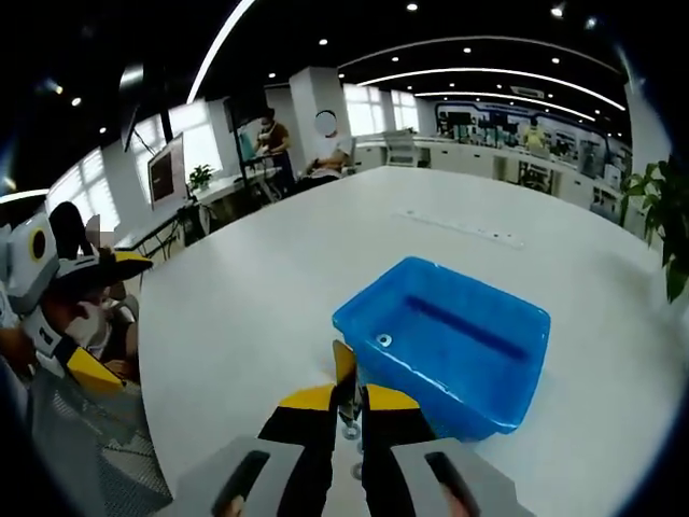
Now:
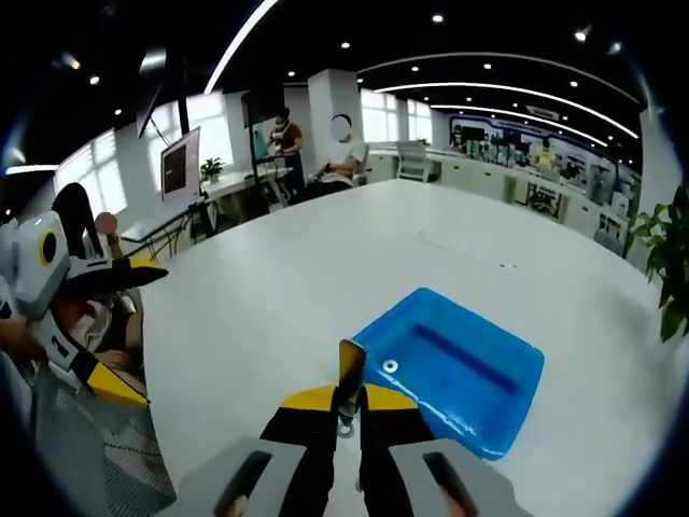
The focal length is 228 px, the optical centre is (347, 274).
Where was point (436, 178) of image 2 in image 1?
[426, 164]
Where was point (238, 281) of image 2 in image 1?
[229, 275]
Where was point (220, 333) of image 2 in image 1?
[212, 325]
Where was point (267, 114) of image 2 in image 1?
[250, 116]
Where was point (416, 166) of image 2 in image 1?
[404, 154]
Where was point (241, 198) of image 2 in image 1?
[232, 202]
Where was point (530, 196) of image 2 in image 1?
[521, 175]
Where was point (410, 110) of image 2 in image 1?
[395, 101]
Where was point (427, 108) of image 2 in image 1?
[412, 97]
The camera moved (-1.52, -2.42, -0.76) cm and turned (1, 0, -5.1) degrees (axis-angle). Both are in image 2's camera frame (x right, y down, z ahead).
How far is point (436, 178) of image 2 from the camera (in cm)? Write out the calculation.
Match in image 1: (426, 164)
Lens distortion: too large to triangulate
Estimated depth ≈ 252.2 cm
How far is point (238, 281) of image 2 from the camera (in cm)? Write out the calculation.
Match in image 1: (229, 275)
Lens distortion: too large to triangulate
Estimated depth ≈ 39.3 cm
